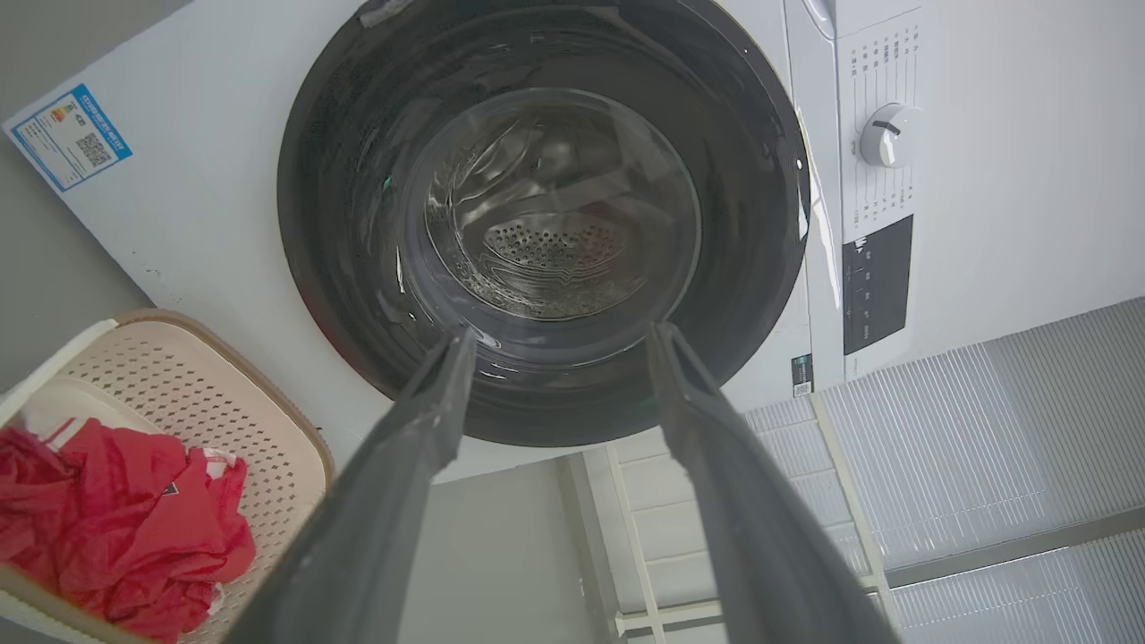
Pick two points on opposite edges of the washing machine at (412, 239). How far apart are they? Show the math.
Real size: about 88.5 cm
Edges: (99, 239), (914, 239)
Size in pixels = 914 - 99 = 815 px
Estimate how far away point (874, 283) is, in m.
0.494
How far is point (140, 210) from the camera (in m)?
0.431
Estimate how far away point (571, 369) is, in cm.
53.0
